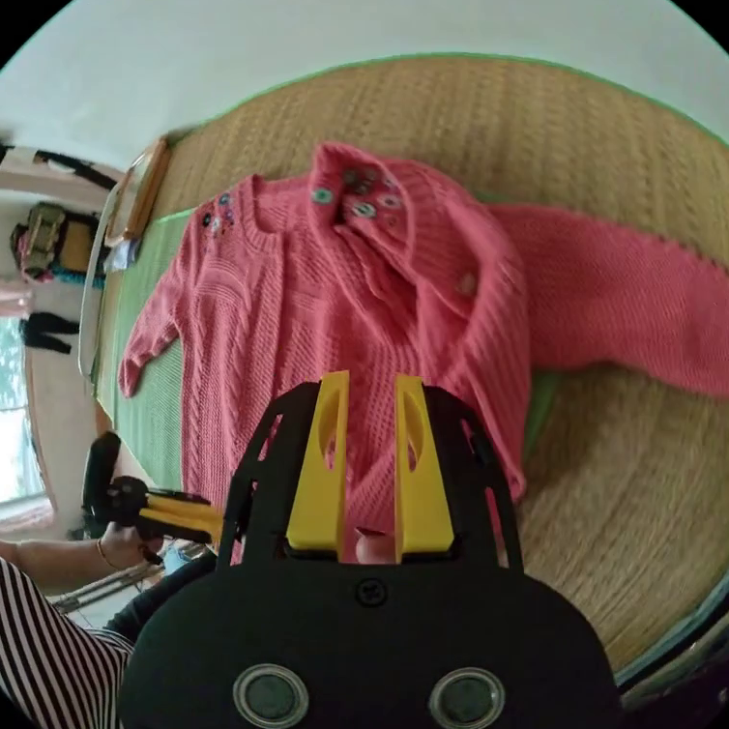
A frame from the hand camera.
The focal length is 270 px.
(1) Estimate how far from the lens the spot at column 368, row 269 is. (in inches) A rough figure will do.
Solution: The spot at column 368, row 269 sits about 11 inches away.
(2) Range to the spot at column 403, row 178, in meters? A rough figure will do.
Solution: That's 0.22 meters.
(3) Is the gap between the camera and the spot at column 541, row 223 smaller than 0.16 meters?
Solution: No
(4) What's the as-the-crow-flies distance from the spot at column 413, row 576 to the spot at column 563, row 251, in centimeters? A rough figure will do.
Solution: ~28 centimeters
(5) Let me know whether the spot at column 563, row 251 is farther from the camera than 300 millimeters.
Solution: No
